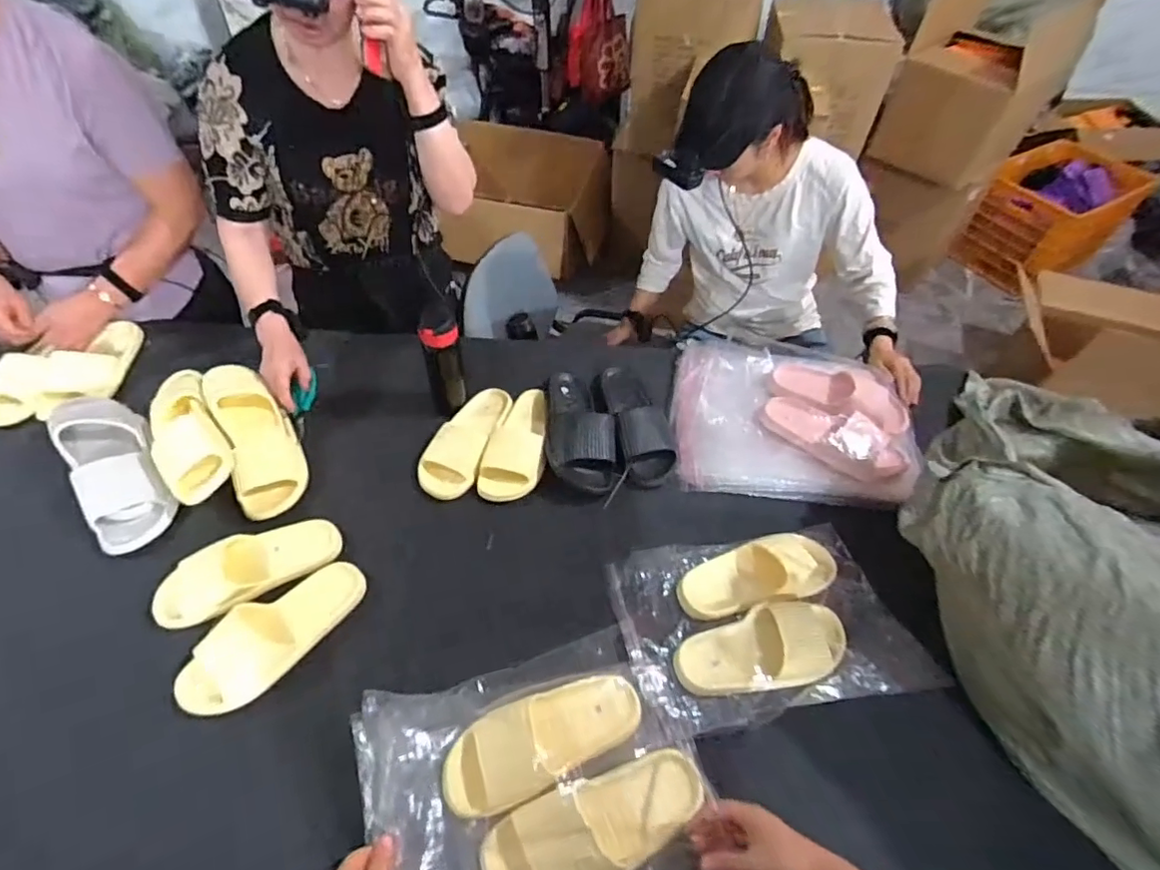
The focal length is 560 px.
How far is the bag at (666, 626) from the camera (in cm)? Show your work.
Edges: (641, 691), (914, 637)
Physical size parallel to the image plane ~ 38.5 cm
Size in pixels = sqrt((914 - 641)**2 + (691 - 637)**2) = 278 px
Distance = focal length * physical size / size in pixels = 560 * 38.5 / 278 = 77.6 cm
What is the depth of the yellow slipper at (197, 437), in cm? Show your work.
Edges: (163, 382), (209, 497)
Physical size parallel to the image plane ~ 20.7 cm
Size in pixels = sqrt((209 - 163)**2 + (497 - 382)**2) = 124 px
Distance = focal length * physical size / size in pixels = 560 * 20.7 / 124 = 93.5 cm
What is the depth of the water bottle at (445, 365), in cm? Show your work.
Edges: (432, 303), (457, 412)
Physical size parallel to the image plane ~ 19.1 cm
Size in pixels = sqrt((457 - 432)**2 + (412 - 303)**2) = 112 px
Distance = focal length * physical size / size in pixels = 560 * 19.1 / 112 = 95.5 cm
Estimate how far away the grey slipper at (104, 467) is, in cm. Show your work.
Edges: (80, 399), (142, 548)
Physical size parallel to the image plane ~ 26.0 cm
Size in pixels = sqrt((142 - 80)**2 + (548 - 399)**2) = 161 px
Distance = focal length * physical size / size in pixels = 560 * 26.0 / 161 = 90.4 cm
